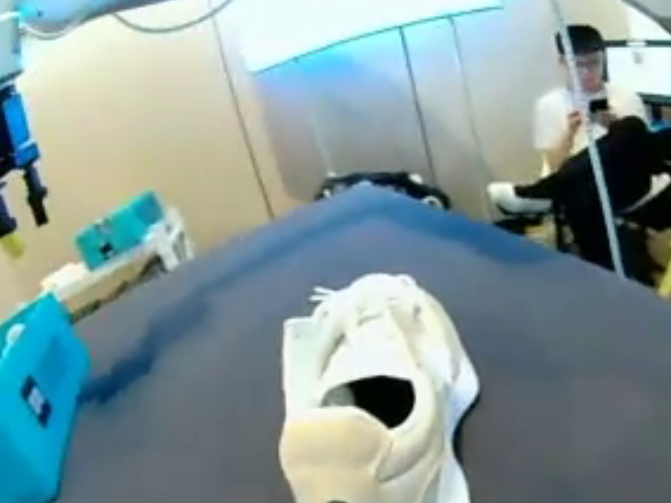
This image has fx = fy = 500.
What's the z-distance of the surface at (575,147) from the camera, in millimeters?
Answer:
Roughly 1939 mm.
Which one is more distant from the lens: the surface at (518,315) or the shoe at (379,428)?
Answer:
That's the surface at (518,315).
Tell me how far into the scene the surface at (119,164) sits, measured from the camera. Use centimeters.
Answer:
Depth: 234.0 cm.
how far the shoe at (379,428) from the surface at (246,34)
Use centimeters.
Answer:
Around 211.0 cm, point to point.
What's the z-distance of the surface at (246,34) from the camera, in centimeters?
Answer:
Roughly 200.0 cm from the viewpoint.
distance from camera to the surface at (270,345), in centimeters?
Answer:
56.4 cm.
